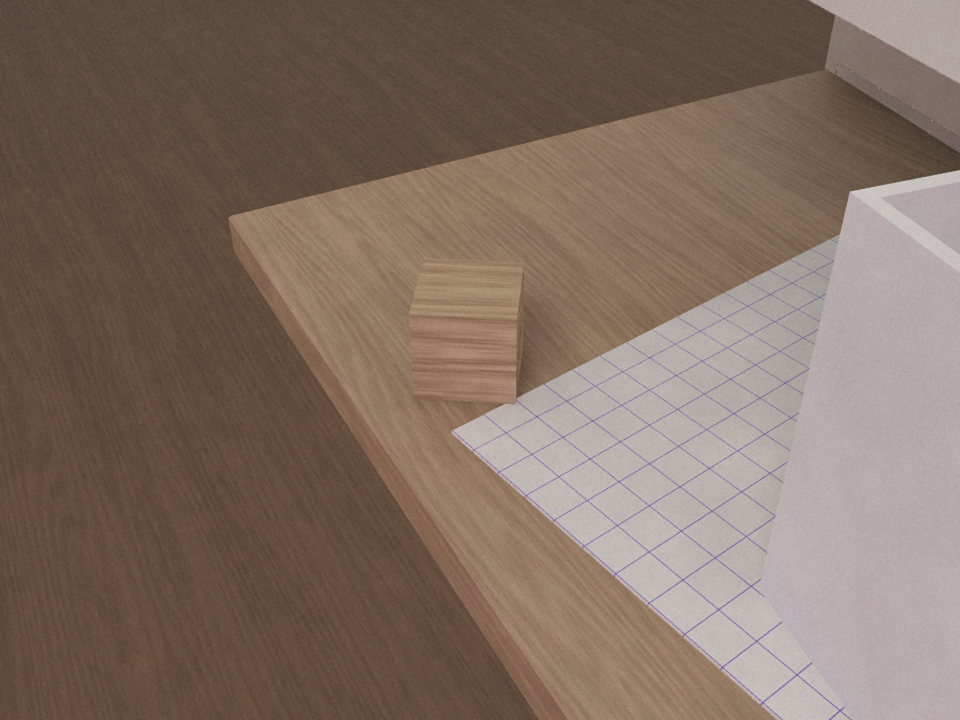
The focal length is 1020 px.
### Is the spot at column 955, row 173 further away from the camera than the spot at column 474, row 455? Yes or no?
no

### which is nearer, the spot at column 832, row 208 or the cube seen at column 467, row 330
the cube seen at column 467, row 330

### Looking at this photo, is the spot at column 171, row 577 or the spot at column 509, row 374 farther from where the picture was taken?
the spot at column 171, row 577

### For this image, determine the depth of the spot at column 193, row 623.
around 121.3 centimeters

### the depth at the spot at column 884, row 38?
around 39.8 centimeters

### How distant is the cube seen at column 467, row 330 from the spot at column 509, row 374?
around 3.0 centimeters

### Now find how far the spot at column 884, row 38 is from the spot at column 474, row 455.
around 23.9 centimeters

